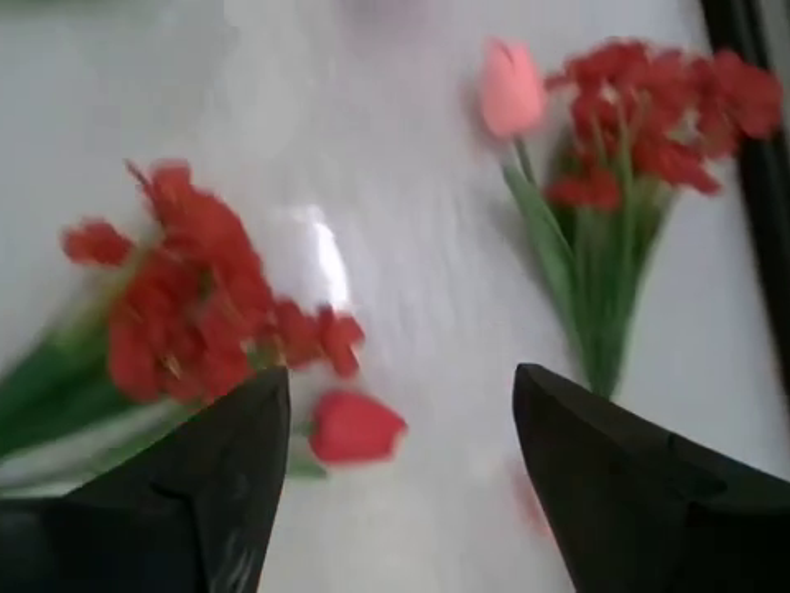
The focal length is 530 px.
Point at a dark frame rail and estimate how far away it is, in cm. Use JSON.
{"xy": [774, 247], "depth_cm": 32.5}
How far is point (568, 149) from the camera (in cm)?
28.2
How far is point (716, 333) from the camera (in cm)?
32.8
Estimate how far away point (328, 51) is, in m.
0.274
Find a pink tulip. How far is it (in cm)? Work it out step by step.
Position in the image: (511, 86)
Edges: (505, 140), (520, 45)
Size in the image = sqrt((520 - 505)^2 + (140 - 45)^2) = 96 px
Real size: about 4.8 cm
Distance = focal length * real size / size in the image = 530 * 4.8 / 96 = 26.5 cm
